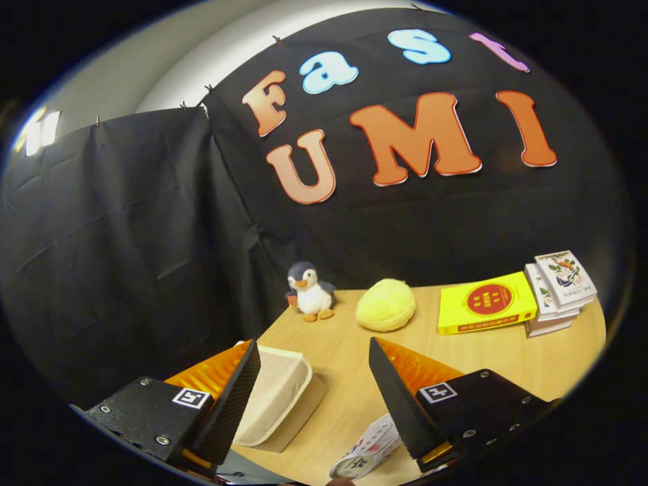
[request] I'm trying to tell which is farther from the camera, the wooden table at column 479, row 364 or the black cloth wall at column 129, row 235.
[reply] The black cloth wall.
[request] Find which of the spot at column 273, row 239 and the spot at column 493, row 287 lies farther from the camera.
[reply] The spot at column 273, row 239.
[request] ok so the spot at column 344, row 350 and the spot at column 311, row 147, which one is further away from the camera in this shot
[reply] The spot at column 311, row 147.
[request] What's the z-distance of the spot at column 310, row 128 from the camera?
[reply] 72.9cm.
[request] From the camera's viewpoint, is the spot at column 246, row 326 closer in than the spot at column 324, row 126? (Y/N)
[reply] N.
